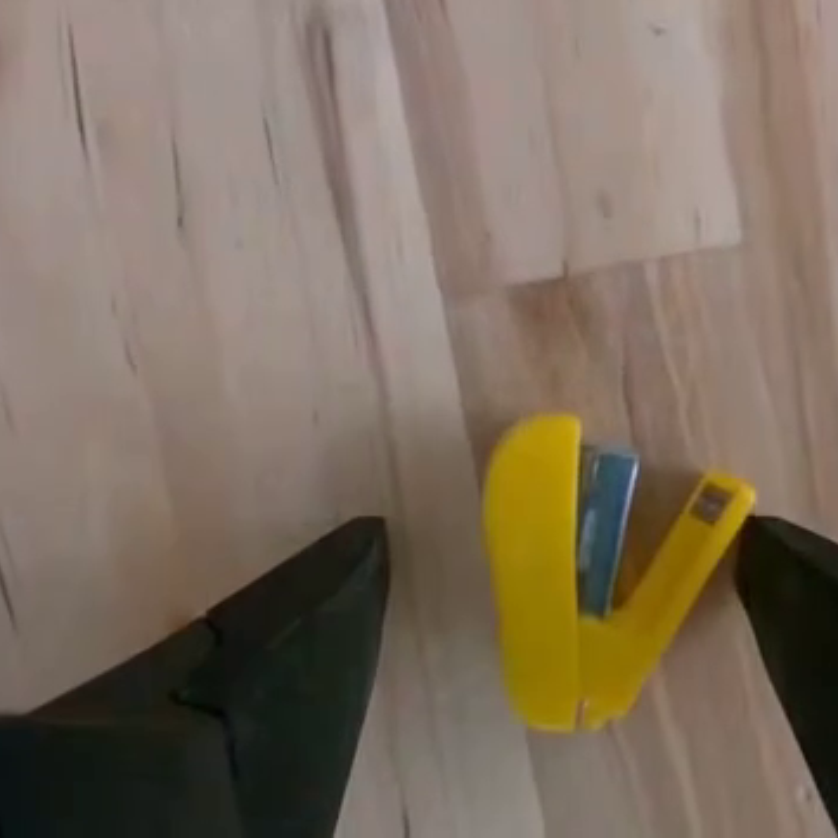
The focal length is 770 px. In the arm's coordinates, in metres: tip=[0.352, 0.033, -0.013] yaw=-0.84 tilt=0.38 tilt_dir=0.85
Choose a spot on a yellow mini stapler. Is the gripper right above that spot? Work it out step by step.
Yellow mini stapler: at (581, 647)
Where the gripper would land: (574, 543)
Offset right in the image ≈ 0.001 m
Offset up in the image ≈ -0.011 m
Image right, in the arm's axes = (cos(yaw), sin(yaw)) = (cos(-0.84), sin(-0.84)) = (0.667, -0.745)
Image up, in the arm's axes = (-sin(yaw), cos(yaw)) = (0.745, 0.667)
Move = offset right · image right + offset up · image up = 0.001 · (0.667, -0.745) + (-0.011) · (0.745, 0.667) = (-0.008, -0.008) m
Goal = tip + move = (0.352, 0.033) + (-0.008, -0.008) = (0.344, 0.025) m
Distance to move = √((-0.008)² + (-0.008)²) = 0.011 m
Lined up (within 0.02 m)? 0.011 < 0.02, so yes
